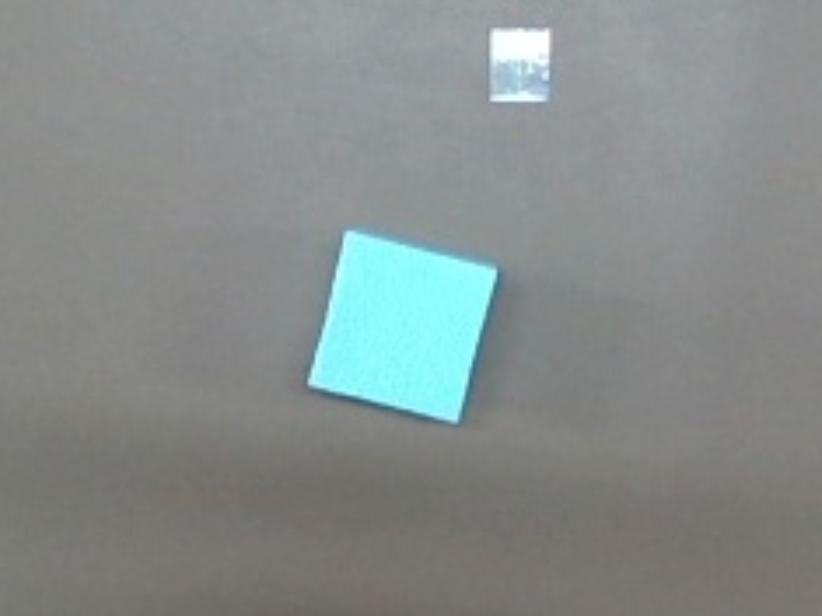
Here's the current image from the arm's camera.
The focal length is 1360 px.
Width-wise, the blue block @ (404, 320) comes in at 5.7 centimetres.
